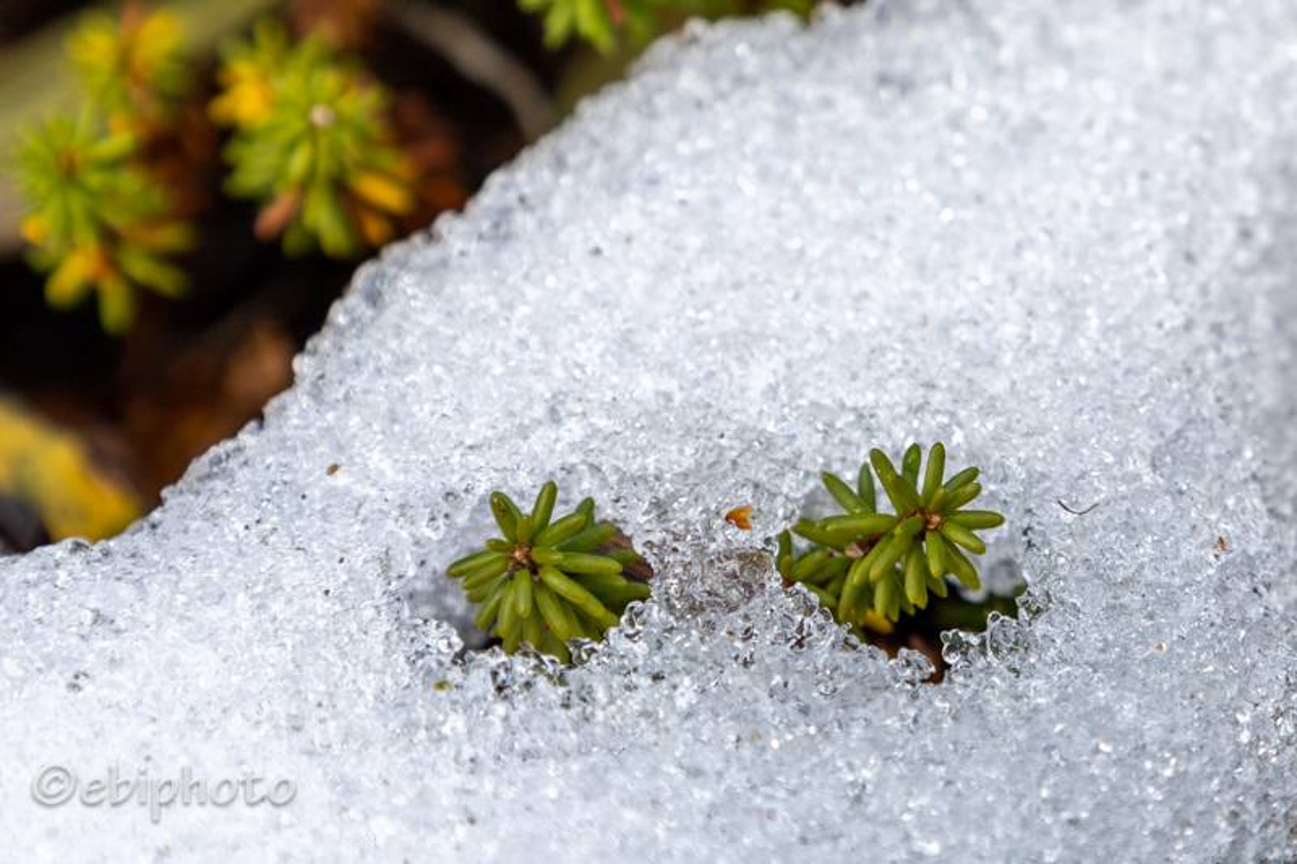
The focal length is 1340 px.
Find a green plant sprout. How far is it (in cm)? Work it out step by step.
Pixel: (310, 145)
Opposite edges: (253, 36), (368, 247)
Apparent size = √((368 − 253)² + (247 − 36)²) = 240 px
Real size ≈ 1.6 cm
Distance from the camera = focal length × real size / apparent size = 1340 × 1.6 / 240 = 8.9 cm
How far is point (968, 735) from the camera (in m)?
0.067
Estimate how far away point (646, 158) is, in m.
0.080
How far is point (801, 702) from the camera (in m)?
0.067
